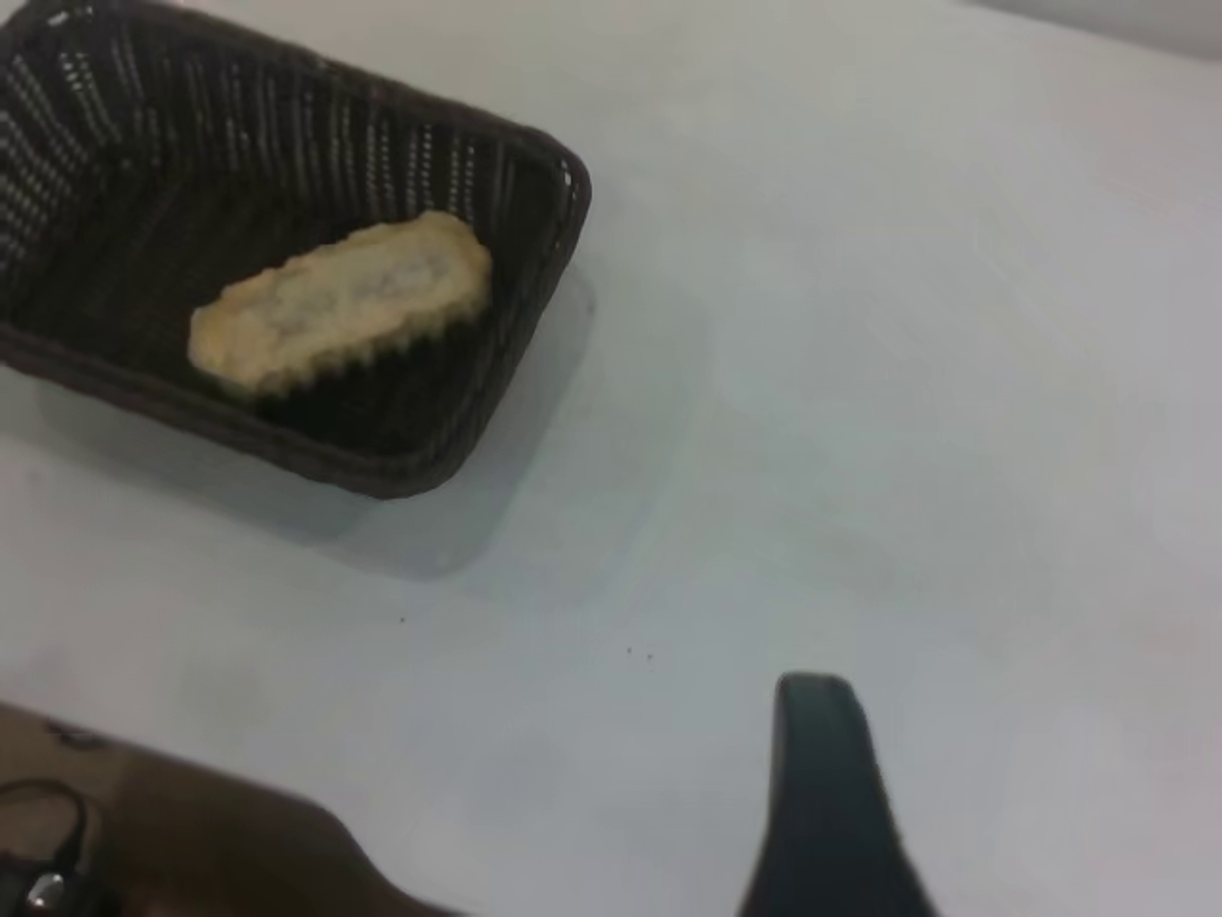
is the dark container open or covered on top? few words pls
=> Open at the top
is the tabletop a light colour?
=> Yes, the tabletop is white or very pale.
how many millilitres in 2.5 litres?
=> 2.5 litres is 2500 millilitres.
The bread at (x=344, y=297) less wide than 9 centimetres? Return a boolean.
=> true
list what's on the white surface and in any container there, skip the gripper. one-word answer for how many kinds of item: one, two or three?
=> Two
